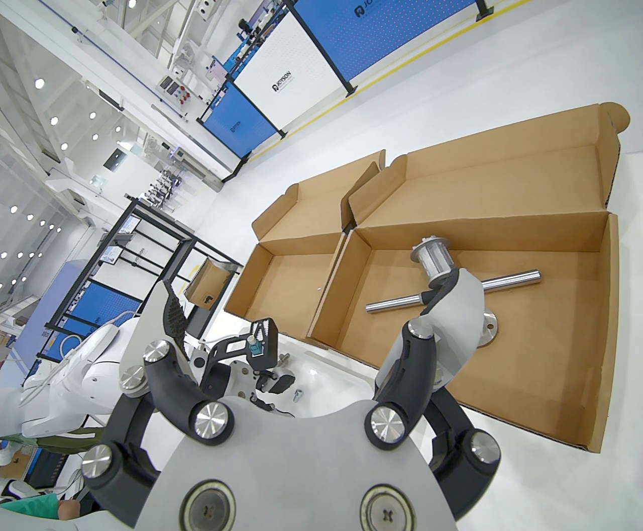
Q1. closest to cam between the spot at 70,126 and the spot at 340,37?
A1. Should be the spot at 340,37.

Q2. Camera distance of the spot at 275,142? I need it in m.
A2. Roughly 3.88 metres from the viewpoint.

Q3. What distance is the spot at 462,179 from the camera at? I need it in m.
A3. It's roughly 0.42 metres from the lens.

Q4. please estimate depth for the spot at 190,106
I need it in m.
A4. Approximately 3.12 metres.

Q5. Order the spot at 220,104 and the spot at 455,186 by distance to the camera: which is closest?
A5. The spot at 455,186 is the nearer one.

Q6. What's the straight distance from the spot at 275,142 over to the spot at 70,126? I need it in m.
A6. About 3.79 metres.

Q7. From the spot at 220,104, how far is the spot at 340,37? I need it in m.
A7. roughly 1.99 metres

